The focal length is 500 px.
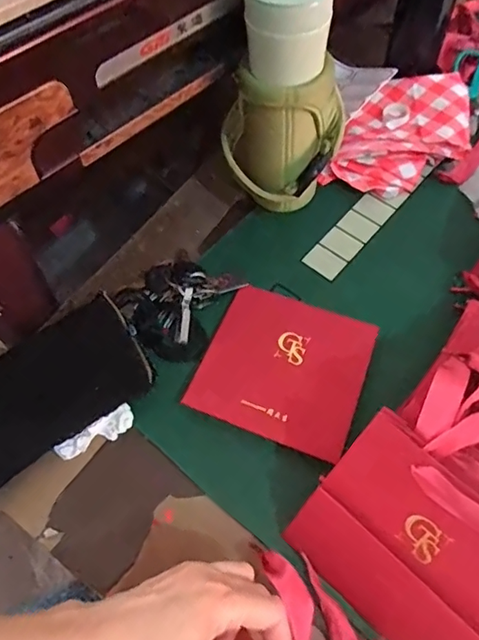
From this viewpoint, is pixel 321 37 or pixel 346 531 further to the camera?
pixel 321 37

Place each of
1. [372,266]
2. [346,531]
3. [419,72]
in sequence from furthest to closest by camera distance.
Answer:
[419,72]
[372,266]
[346,531]

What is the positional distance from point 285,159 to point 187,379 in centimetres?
23.0

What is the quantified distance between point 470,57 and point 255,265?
41.2cm

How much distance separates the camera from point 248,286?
496 millimetres

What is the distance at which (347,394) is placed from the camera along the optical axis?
0.441 metres

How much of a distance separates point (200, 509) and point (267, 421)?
0.089 meters

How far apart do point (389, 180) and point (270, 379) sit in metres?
0.276

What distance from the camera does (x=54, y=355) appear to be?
0.442m

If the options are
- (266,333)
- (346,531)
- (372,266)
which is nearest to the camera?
(346,531)

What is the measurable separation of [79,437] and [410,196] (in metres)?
0.427

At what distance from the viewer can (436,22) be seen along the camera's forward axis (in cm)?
58.0

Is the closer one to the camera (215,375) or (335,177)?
(215,375)

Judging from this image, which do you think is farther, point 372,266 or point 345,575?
point 372,266

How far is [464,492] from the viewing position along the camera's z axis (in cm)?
30.6

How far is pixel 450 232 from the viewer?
53.8 cm

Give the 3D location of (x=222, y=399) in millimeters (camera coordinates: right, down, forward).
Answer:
(-15, 69, 438)

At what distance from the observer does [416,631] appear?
33.9cm

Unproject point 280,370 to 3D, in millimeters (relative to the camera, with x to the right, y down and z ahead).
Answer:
(37, 46, 453)

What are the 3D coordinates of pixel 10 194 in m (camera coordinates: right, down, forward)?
(-0.166, -0.091, 0.365)

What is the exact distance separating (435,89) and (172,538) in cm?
55.9

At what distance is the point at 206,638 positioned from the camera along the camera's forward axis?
28.5 centimetres

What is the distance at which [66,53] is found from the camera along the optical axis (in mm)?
322
